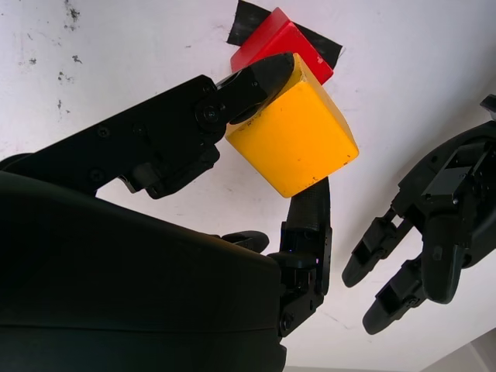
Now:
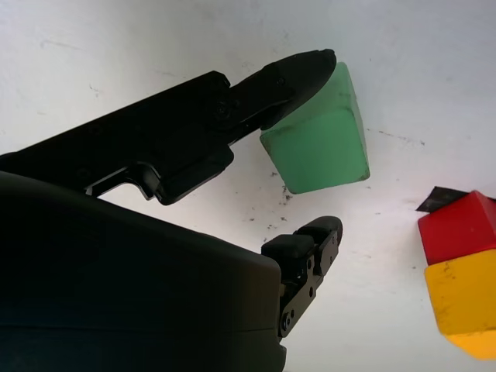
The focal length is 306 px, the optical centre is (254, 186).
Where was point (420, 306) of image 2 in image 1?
[256, 207]
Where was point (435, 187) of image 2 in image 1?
[240, 2]
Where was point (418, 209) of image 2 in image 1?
[228, 40]
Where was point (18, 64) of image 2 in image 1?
out of view
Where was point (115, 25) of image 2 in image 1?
out of view
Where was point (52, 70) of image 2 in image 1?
out of view
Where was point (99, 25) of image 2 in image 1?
out of view
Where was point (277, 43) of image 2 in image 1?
out of view
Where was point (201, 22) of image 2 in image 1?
out of view
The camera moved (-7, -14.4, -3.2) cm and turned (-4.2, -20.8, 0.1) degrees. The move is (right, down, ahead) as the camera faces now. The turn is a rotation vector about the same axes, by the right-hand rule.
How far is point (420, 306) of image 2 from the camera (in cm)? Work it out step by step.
Match in image 1: (256, 207)
Lens distortion: small
Corrected for the turn = (256, 207) rotated by (4.2, 20.8, -0.1) degrees = (372, 185)
Disparity in y = 185 - 306 = -121 px
Pixels from centre = 185 - 186 = -1 px
Depth = (focal length * move down - pixels from centre * move ahead) / disparity = (306 * (-14.4) - (-1) * (-3.2)) / (-121) = (-4406.4 - 3.2) / (-121) = -4409.6 / (-121) = 36.4 cm
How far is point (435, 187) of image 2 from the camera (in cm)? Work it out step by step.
Match in image 1: (240, 2)
Lens distortion: small
Corrected for the turn = (240, 2) rotated by (4.2, 20.8, -0.1) degrees = (356, -41)
Disparity in y = -41 - 187 = -228 px
Pixels from centre = -41 - 186 = -227 px
Depth = (focal length * move down - pixels from centre * move ahead) / disparity = (306 * (-14.4) - (-227) * (-3.2)) / (-228) = (-4406.4 - 726.4) / (-228) = -5132.8 / (-228) = 22.5 cm
